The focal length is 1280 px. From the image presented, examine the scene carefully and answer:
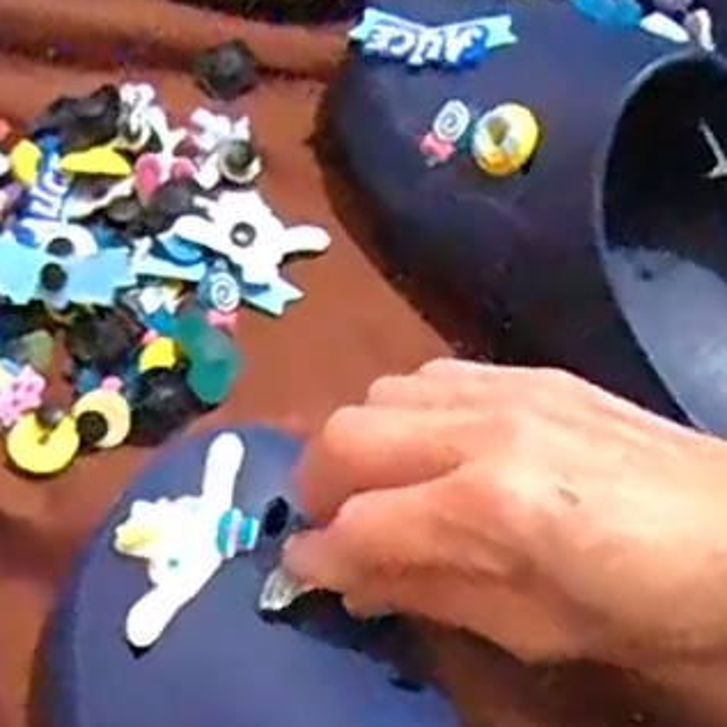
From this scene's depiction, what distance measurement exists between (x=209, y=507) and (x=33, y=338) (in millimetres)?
133

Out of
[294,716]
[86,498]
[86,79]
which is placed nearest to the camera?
[294,716]

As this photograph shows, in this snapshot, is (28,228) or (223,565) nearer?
(223,565)

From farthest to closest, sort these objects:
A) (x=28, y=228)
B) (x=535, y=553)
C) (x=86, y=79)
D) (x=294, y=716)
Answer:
1. (x=86, y=79)
2. (x=28, y=228)
3. (x=294, y=716)
4. (x=535, y=553)

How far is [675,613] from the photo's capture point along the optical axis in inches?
12.41

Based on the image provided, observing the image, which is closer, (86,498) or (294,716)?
(294,716)

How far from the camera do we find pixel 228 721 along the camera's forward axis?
0.345 m

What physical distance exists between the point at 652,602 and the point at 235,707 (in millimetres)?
114

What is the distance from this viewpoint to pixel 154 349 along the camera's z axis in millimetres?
458

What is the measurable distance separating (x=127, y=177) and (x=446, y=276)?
13.3cm

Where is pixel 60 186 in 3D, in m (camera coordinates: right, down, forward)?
(-0.120, -0.070, 0.499)

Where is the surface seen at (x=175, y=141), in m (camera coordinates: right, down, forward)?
(-0.077, -0.091, 0.517)

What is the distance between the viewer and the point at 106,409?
0.451 meters

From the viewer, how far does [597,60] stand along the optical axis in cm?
45.7

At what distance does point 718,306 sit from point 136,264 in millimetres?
212

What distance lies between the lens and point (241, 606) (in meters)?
0.364

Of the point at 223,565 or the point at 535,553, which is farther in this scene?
the point at 223,565

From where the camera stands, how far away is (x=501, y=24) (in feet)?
1.549

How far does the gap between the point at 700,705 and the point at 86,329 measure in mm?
245

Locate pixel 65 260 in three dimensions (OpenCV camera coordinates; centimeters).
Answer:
(-11.1, -3.8, 46.7)

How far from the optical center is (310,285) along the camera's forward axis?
49.5cm

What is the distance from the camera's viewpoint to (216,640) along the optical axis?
36.0cm

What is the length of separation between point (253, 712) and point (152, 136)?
258mm
